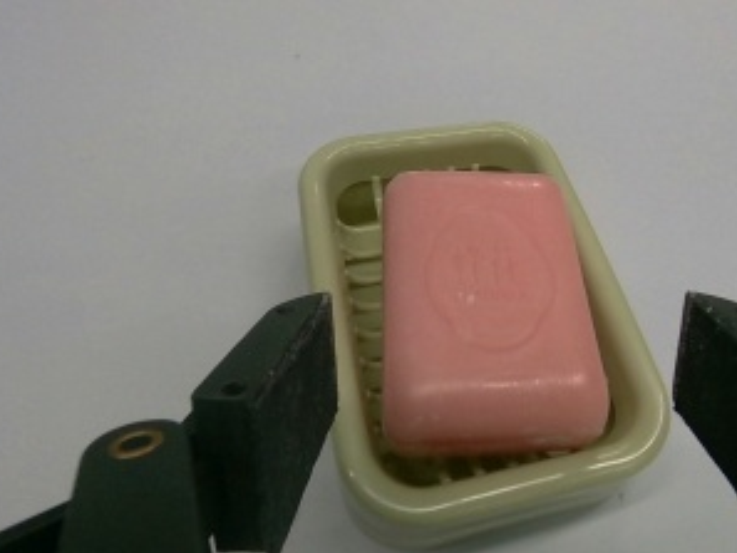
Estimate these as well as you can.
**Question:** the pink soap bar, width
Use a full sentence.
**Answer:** The width across the pink soap bar works out to 5.1 cm.

